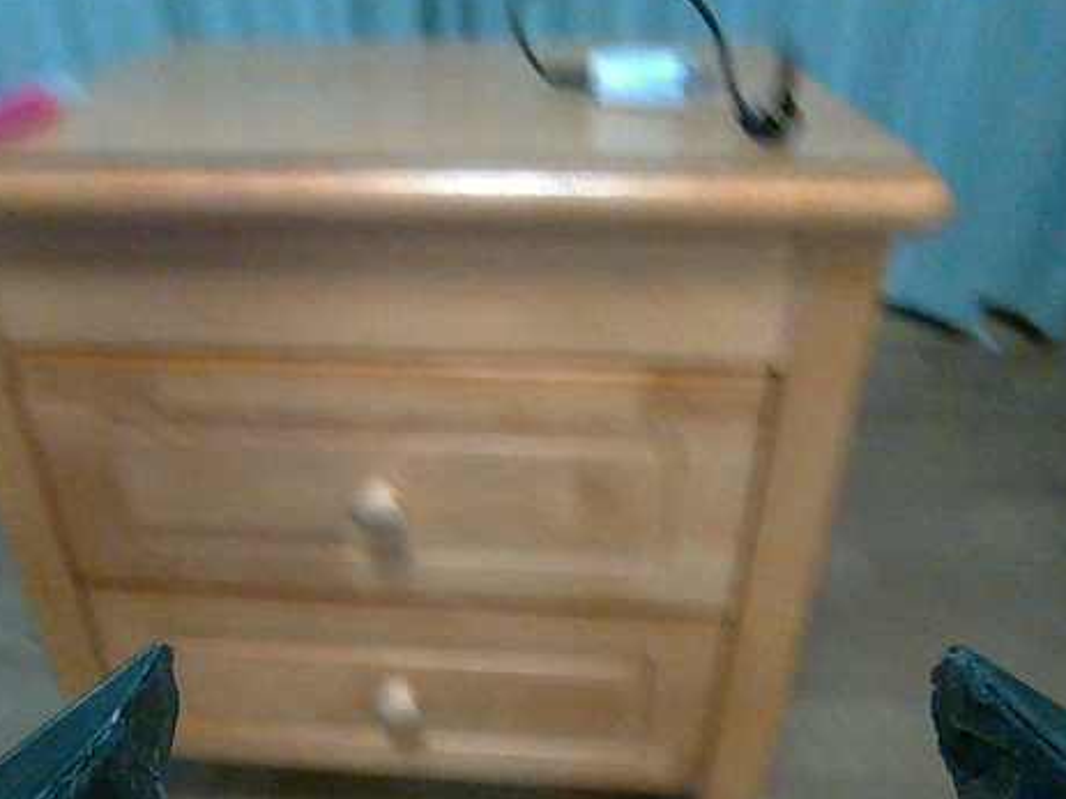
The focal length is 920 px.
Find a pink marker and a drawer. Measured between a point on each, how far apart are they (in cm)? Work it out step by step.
Pink marker: at (14, 111), depth ≈ 45.5 cm
Drawer: at (583, 486), depth ≈ 47.2 cm
Offset in the image plane ≈ 34.2 cm
Depth offset = 47.2 - 45.5 = 1.7 cm
Total distance = √(offset in the image plane² + depth offset²) = √(34.2² + 1.7²) = 34.2 cm
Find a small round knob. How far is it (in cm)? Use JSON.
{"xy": [394, 703], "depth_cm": 55.4}
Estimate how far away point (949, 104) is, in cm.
124.9
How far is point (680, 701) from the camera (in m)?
0.548
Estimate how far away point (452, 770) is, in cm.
60.2
